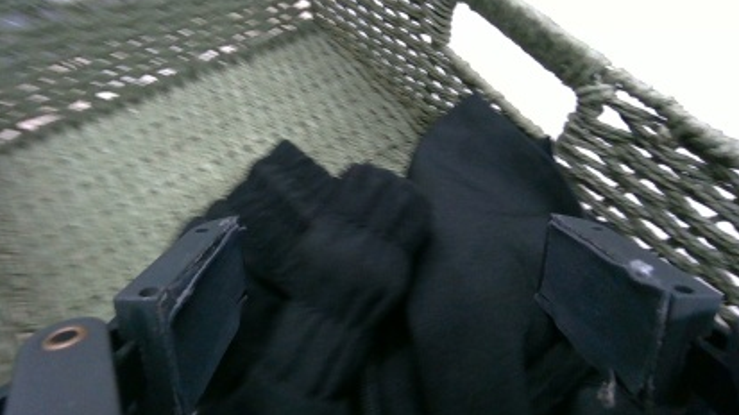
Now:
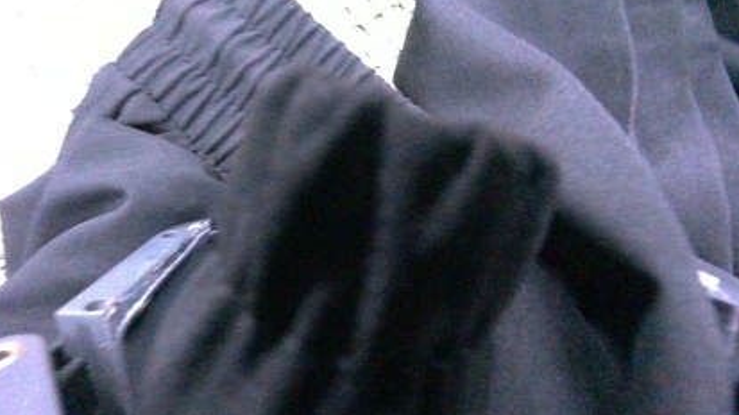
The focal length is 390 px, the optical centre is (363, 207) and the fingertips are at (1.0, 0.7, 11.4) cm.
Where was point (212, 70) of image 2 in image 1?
[262, 188]
